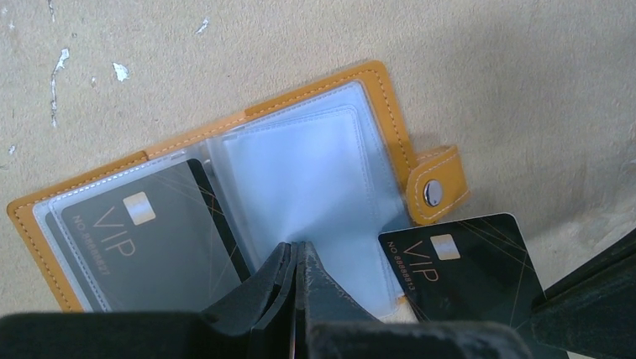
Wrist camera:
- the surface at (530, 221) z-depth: 6 inches.
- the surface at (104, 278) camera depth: 6 inches.
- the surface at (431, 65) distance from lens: 6 inches.
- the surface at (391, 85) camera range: 6 inches.
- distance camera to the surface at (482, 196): 6 inches.
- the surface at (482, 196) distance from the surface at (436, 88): 2 inches.
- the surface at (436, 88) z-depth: 6 inches.
